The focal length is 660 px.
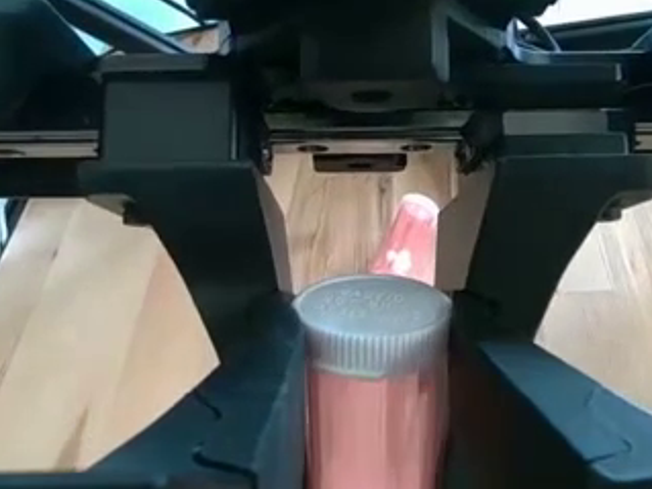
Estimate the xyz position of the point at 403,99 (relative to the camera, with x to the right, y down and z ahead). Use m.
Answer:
(0.012, -0.023, 0.102)

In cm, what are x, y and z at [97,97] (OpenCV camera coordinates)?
(-3.8, -2.4, 10.8)

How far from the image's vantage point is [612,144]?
0.109m

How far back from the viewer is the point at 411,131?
125mm

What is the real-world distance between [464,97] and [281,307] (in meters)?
0.047

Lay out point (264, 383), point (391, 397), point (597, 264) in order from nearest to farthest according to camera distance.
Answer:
point (264, 383)
point (391, 397)
point (597, 264)

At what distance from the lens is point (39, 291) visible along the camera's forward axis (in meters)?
0.490

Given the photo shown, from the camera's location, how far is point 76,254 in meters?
0.507

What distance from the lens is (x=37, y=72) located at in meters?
0.096

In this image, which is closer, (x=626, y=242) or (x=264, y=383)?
(x=264, y=383)

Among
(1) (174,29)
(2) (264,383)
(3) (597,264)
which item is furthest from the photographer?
(1) (174,29)

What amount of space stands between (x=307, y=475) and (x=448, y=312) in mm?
34

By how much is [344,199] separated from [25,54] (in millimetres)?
395

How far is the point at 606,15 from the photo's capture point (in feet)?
1.761

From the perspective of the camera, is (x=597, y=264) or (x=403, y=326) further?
(x=597, y=264)

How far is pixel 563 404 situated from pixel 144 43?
1.567 feet

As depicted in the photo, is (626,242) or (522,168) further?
(626,242)

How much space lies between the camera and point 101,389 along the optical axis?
42.3 centimetres

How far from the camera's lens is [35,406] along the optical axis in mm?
425

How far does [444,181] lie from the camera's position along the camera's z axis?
1.556ft

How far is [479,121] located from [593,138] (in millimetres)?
19

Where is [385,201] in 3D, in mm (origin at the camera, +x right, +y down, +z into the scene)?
(42, -31, 472)

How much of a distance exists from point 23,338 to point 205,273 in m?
0.401
